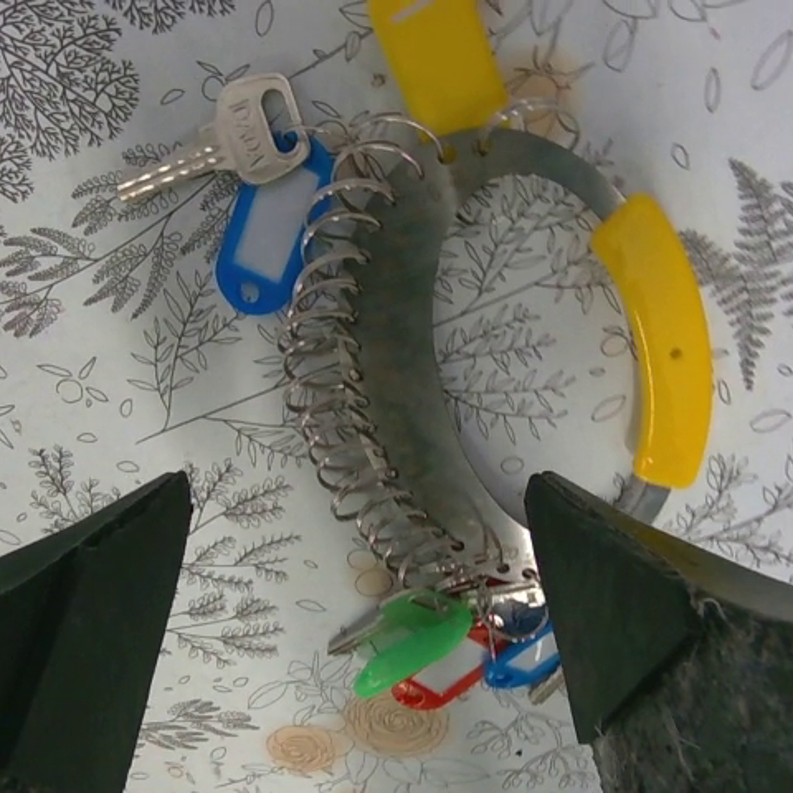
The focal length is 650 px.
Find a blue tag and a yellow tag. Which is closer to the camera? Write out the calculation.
Blue tag: at (260, 260), depth ≈ 17.2 cm
Yellow tag: at (435, 45), depth ≈ 14.2 cm
Depths: 14.2 < 17.2
Closer to the camera: yellow tag
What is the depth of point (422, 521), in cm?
19.6
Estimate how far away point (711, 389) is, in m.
0.168
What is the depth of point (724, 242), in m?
0.162
